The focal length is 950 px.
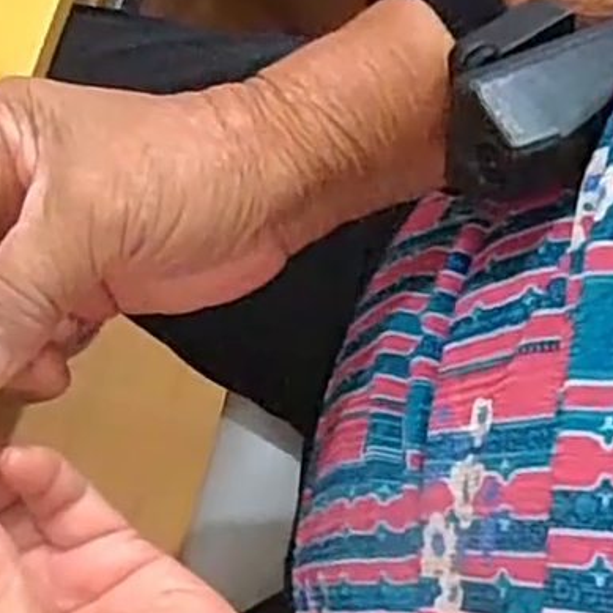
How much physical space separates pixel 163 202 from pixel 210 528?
296mm

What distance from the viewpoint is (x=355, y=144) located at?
0.881ft

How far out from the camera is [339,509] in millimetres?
317

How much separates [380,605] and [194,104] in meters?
0.16

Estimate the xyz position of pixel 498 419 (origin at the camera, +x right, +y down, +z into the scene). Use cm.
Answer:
(5.0, 3.0, 24.7)

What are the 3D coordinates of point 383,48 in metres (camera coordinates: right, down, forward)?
(0.021, -0.071, 0.270)

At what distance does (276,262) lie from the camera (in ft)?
0.94

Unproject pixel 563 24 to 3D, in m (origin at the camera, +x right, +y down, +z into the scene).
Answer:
(0.068, -0.075, 0.261)

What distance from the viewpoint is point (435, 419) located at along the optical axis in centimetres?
27.8

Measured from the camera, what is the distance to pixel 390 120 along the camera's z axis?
270 millimetres

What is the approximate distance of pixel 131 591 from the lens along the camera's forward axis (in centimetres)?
26.4

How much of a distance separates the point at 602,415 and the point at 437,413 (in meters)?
0.07

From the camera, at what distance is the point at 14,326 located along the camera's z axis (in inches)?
9.29

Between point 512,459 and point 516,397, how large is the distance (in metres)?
0.02

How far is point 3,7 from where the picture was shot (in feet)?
1.44

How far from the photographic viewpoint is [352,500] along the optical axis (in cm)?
30.9
